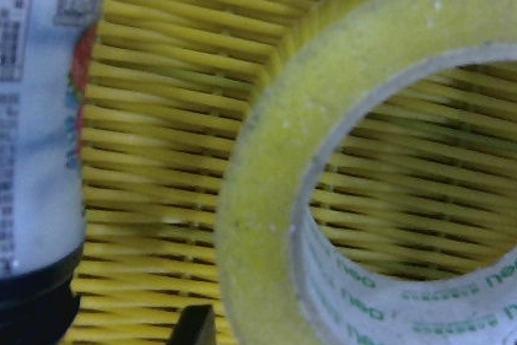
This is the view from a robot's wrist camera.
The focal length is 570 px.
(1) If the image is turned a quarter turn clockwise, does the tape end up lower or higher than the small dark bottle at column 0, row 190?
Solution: lower
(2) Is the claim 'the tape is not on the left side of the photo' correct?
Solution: yes
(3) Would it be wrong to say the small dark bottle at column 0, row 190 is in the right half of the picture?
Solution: yes
